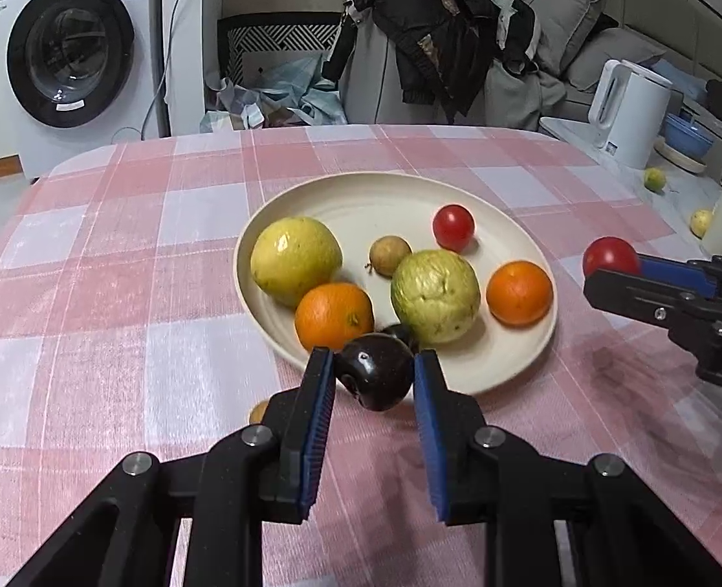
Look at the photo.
For this image, determine the depth of pixel (567,442).
(1) 46.7cm
(2) 21.6cm
Answer:
(2) 21.6cm
What's the distance to pixel (101,372) from the camera position?
(1) 111.6cm
(2) 37.6cm
(3) 21.8cm
(4) 64.8cm
Answer:
(3) 21.8cm
Which one is farther, camera-wise: pixel (528,408) or pixel (387,471)?
(1) pixel (387,471)
(2) pixel (528,408)
Answer:
(2) pixel (528,408)
How much extra distance from the camera does pixel (264,318) have compared with pixel (427,583)?
(1) 37.8cm
(2) 24.0cm
(3) 15.3cm
(4) 9.7cm
Answer:
(4) 9.7cm
how far away is pixel (528,408) from pixel (427,583)
(1) 19.5cm
(2) 12.9cm
Answer:
(2) 12.9cm
